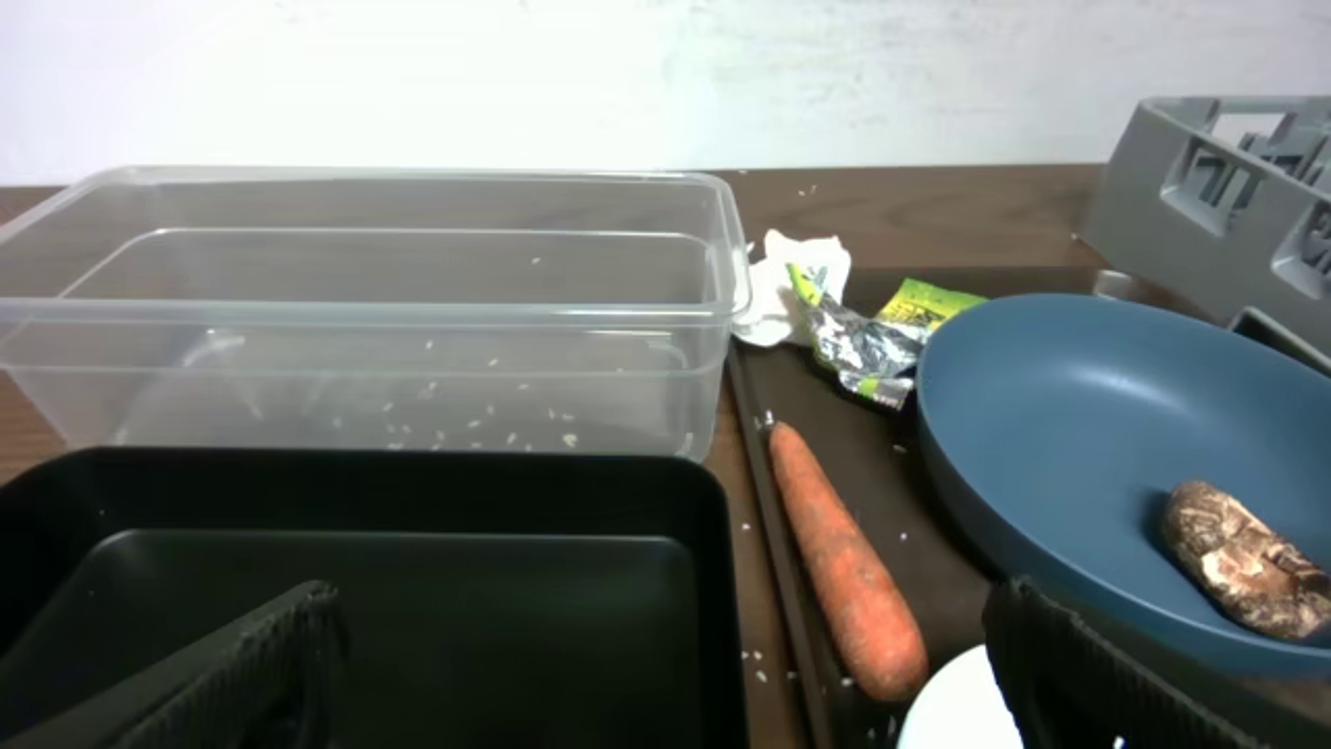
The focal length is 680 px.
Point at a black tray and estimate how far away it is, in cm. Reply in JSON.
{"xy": [529, 571], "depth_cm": 27.1}
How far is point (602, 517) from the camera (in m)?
0.281
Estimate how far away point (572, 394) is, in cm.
28.1
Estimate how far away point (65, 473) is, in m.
0.259
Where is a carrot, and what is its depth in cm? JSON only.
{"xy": [876, 631], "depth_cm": 22.8}
